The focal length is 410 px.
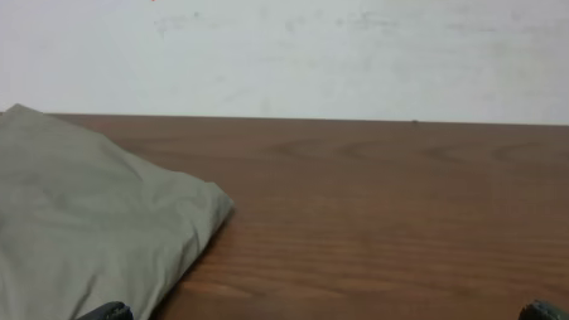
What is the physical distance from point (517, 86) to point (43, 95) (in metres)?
0.691

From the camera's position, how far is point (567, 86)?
573 millimetres

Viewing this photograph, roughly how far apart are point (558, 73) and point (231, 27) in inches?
18.62

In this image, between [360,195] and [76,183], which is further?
[360,195]

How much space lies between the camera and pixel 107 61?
23.53 inches

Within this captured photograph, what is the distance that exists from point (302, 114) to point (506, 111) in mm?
313

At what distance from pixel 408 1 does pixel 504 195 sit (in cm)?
28.1

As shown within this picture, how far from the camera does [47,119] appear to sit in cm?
41.5

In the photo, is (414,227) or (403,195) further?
(403,195)

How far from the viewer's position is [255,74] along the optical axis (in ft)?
1.945

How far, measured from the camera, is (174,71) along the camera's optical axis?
598mm

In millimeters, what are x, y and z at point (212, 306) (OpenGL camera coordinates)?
(-53, -110, -308)

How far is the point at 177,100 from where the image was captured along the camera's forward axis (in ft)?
2.030

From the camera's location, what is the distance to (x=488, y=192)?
0.436 meters

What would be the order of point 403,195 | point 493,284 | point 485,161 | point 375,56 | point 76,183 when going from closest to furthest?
point 493,284 < point 76,183 < point 403,195 < point 485,161 < point 375,56

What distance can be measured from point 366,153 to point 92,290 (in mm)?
356

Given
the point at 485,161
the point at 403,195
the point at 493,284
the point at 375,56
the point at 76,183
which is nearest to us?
the point at 493,284

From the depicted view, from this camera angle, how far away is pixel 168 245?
31.2cm

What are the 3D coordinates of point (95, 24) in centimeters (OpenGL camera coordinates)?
(-24.6, 17.8, -57.4)

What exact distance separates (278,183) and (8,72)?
1.416 feet

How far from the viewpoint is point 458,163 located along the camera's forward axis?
1.623 ft

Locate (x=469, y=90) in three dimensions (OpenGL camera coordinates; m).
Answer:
(0.275, 0.104, -0.585)

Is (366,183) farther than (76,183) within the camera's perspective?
Yes
